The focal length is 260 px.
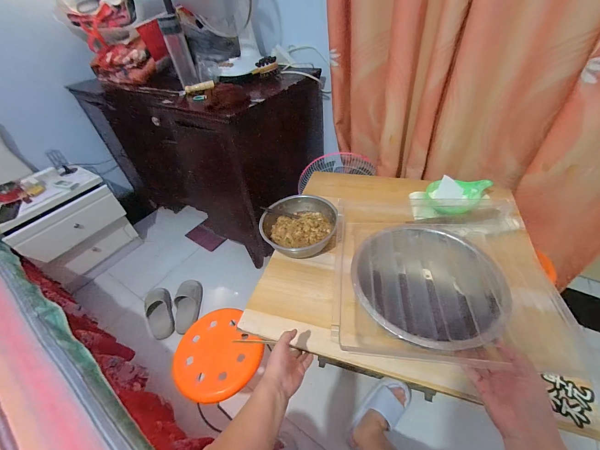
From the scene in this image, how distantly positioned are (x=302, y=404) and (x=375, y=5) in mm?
1368

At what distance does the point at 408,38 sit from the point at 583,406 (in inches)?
37.97

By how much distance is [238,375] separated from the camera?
0.76 metres

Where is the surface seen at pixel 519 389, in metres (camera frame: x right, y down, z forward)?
(0.286, 0.213, 0.334)

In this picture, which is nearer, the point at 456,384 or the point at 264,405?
the point at 264,405

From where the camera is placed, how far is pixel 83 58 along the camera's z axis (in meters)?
1.50

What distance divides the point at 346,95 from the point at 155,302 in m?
1.27

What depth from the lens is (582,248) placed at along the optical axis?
3.003 ft

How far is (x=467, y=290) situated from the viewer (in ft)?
1.61

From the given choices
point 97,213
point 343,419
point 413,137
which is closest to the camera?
point 343,419

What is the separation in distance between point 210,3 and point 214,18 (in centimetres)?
5.1

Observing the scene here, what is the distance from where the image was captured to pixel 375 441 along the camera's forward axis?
2.416ft

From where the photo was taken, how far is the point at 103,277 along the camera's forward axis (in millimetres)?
1457

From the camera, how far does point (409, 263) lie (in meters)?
0.55

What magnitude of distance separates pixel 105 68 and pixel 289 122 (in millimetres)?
984

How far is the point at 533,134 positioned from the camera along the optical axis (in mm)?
809

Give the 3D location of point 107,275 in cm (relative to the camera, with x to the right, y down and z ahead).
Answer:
(-110.3, 28.7, 146.8)

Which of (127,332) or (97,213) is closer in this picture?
(127,332)

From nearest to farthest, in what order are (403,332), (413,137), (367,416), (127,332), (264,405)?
(264,405) < (403,332) < (367,416) < (413,137) < (127,332)

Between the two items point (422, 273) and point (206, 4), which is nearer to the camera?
point (422, 273)

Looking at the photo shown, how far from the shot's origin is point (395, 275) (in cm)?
53.4

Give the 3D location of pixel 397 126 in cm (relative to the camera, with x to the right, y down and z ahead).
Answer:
(35.8, -35.8, 94.0)

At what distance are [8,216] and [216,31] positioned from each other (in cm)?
122.3
